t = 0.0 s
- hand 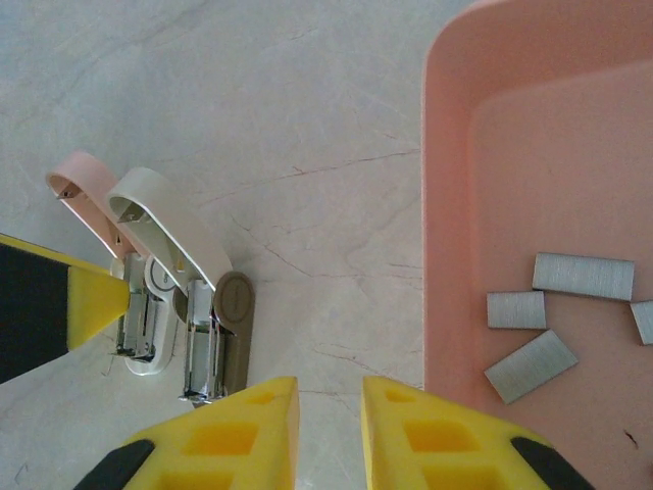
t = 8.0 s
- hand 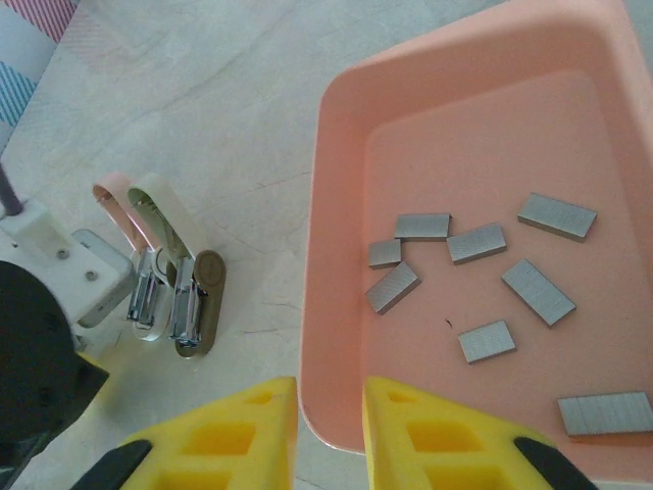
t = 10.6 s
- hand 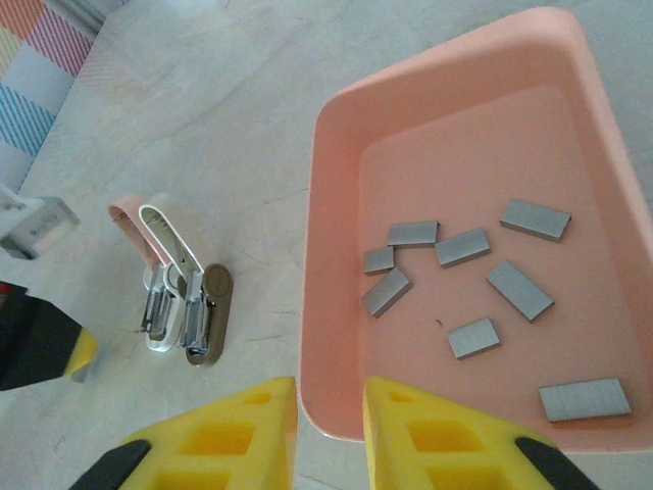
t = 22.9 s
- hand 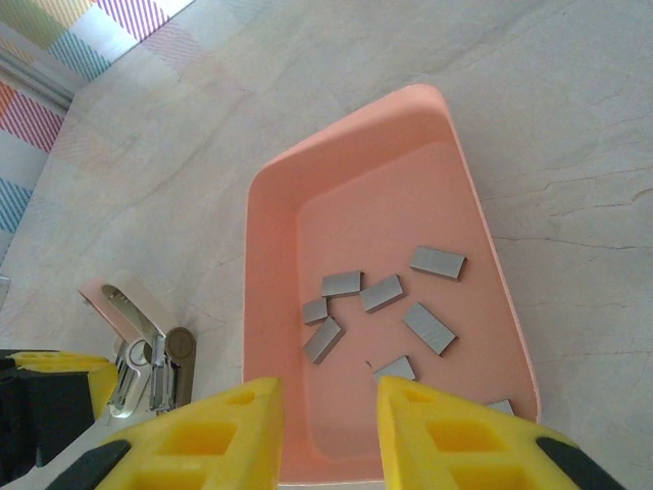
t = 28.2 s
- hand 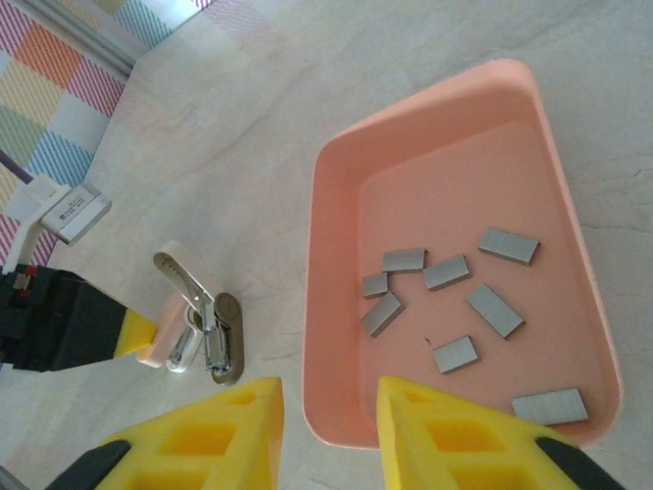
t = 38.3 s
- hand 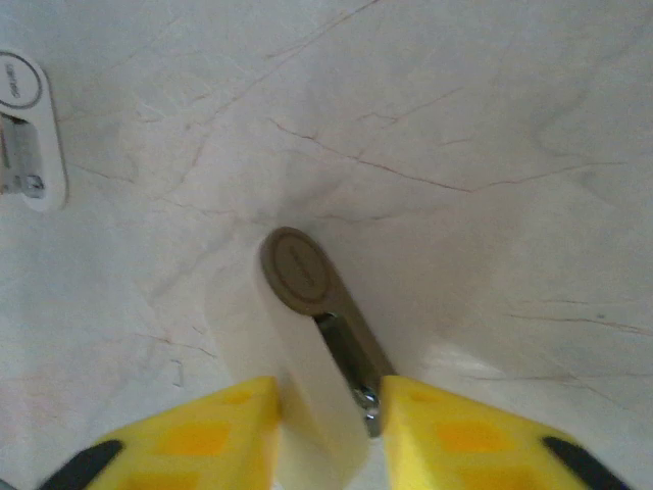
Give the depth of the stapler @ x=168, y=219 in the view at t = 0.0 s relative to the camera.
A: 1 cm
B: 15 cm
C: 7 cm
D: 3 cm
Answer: B: 15 cm
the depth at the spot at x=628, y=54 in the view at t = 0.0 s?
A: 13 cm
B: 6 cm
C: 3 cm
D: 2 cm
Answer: A: 13 cm
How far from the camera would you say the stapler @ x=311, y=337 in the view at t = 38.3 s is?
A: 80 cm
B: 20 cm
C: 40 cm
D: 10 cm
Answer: D: 10 cm
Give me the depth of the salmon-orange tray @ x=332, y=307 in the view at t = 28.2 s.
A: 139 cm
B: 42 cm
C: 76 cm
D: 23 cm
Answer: D: 23 cm
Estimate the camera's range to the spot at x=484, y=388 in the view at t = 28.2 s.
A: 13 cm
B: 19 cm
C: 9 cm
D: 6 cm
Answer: B: 19 cm
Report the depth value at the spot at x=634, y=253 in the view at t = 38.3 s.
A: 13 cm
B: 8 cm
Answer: B: 8 cm
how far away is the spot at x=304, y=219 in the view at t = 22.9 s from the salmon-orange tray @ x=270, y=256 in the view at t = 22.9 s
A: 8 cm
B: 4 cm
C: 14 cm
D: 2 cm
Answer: B: 4 cm
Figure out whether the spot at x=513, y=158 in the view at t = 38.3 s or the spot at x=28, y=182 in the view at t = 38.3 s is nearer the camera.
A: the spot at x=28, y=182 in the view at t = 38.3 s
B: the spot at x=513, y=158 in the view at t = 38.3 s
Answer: B: the spot at x=513, y=158 in the view at t = 38.3 s
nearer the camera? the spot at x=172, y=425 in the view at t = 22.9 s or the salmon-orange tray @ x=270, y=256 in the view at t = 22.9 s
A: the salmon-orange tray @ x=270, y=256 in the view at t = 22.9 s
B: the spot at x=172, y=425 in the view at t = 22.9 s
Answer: B: the spot at x=172, y=425 in the view at t = 22.9 s
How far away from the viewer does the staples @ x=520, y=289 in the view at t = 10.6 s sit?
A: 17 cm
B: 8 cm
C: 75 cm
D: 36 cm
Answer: A: 17 cm
